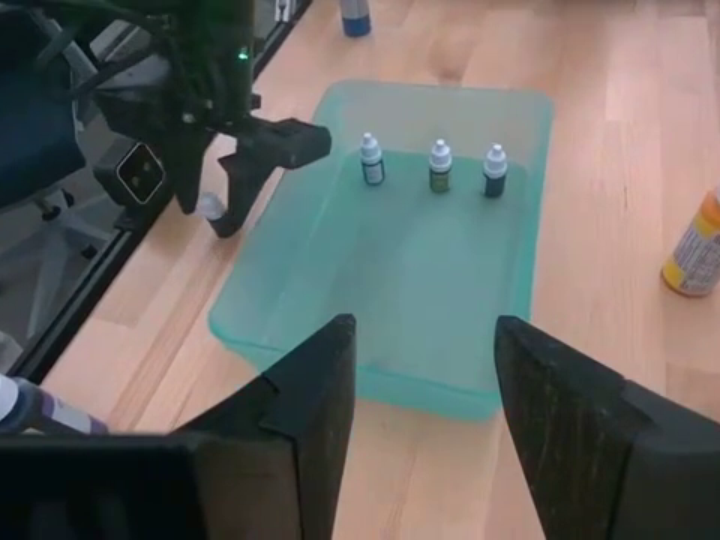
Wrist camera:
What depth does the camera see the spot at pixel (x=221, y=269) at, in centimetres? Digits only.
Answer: 40.4
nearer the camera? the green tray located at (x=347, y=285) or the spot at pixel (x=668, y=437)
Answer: spot at pixel (x=668, y=437)
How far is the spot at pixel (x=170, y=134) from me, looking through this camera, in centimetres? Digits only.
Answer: 32.4
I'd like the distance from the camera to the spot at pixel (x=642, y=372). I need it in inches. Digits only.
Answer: 12.0
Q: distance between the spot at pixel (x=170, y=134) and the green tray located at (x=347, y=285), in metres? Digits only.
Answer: 0.162
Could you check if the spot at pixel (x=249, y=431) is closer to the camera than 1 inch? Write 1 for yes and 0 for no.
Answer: 0
